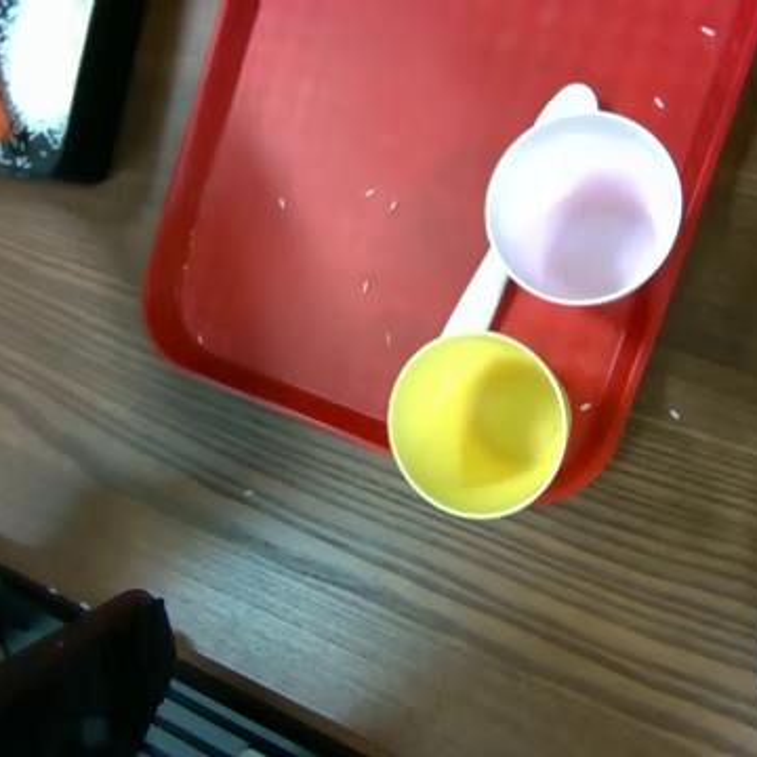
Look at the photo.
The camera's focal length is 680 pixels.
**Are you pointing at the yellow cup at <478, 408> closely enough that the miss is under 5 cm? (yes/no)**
No.

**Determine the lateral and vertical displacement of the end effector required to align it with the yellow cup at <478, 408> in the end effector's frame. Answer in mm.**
Right: 8 mm / down: 92 mm.

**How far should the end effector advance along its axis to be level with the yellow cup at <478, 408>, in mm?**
About 246 mm.

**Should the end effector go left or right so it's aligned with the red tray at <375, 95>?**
Left.

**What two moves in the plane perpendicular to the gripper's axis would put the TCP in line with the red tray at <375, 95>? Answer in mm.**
Left: 50 mm / up: 56 mm.

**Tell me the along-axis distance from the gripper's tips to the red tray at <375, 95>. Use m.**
About 0.345 m.

